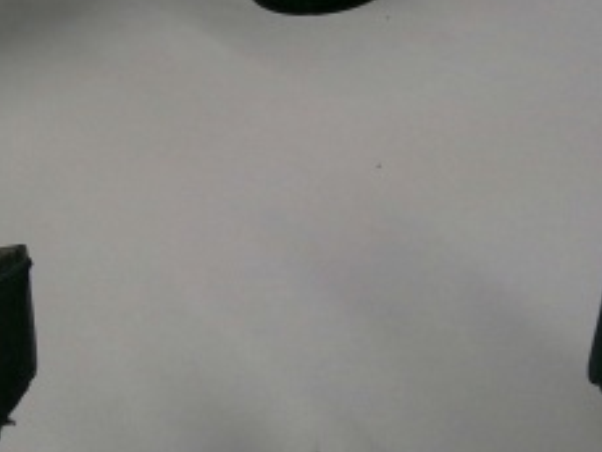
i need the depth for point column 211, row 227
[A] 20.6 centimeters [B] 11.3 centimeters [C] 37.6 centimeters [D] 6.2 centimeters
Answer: A
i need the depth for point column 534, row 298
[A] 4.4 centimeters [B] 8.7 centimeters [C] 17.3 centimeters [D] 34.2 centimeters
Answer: C
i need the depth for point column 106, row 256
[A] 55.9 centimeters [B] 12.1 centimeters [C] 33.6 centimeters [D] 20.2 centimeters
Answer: D
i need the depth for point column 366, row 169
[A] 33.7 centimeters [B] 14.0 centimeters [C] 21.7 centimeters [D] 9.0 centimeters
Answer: C
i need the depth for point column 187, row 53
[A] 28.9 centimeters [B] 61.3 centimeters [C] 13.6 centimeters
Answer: A
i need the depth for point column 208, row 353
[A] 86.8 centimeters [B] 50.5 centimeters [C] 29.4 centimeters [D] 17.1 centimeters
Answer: D
